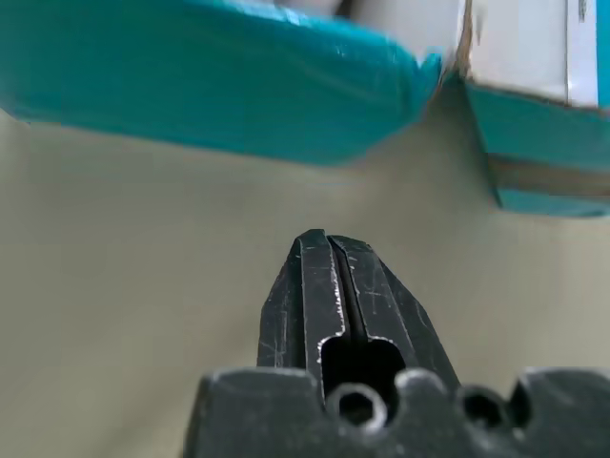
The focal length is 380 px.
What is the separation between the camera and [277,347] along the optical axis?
0.06 meters

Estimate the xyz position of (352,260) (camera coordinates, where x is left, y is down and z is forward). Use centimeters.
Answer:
(-1.0, 0.7, 7.6)

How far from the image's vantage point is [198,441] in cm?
4.2

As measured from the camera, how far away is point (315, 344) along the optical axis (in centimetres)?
5.9

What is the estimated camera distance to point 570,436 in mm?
44

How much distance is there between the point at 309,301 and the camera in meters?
0.07

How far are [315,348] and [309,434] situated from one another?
0.02m

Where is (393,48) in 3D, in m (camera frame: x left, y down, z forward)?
(-0.020, -0.038, 0.079)

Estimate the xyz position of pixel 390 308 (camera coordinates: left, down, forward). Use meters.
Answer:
(-0.016, 0.014, 0.067)

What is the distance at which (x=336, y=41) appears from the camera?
2.97 inches

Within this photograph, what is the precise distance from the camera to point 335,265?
74 millimetres

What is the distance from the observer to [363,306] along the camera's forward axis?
0.07 m

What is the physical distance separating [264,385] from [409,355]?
0.03 m

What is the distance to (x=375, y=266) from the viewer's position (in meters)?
0.07
